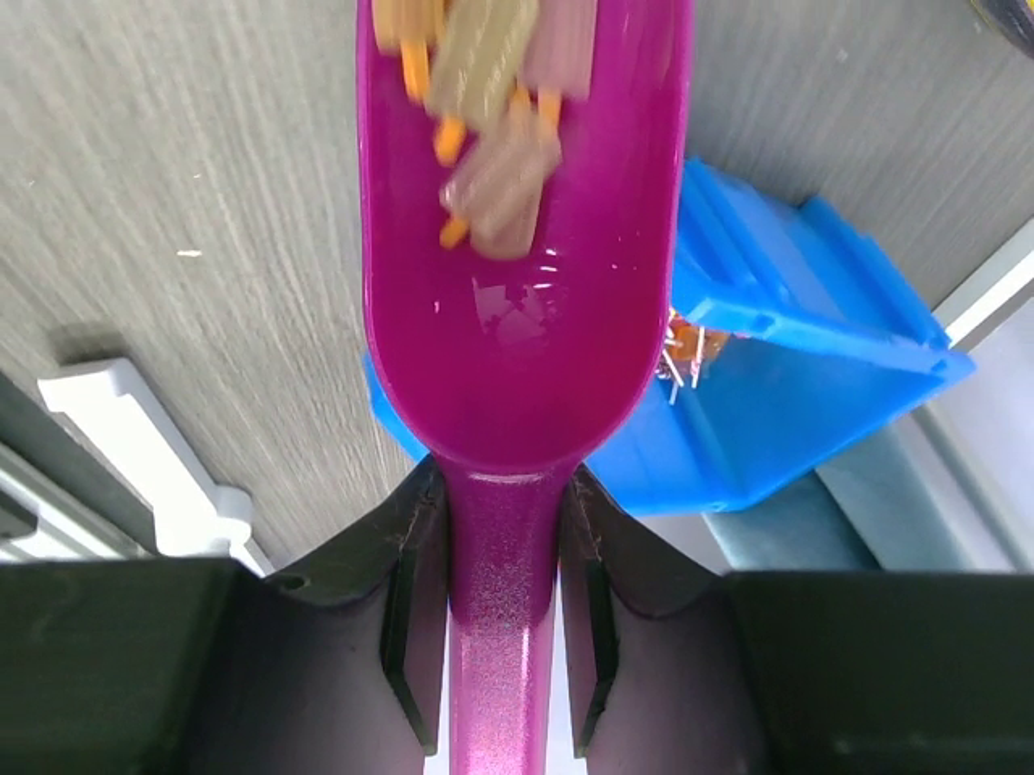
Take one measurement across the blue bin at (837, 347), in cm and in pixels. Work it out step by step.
Physical size ≈ 16.8 cm
Edge pixels: (751, 504), (844, 221)
Size in pixels = √((844 - 751)² + (504 - 221)²) = 298 px
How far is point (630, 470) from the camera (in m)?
0.344
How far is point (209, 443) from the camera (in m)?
0.370
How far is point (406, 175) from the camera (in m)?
0.121
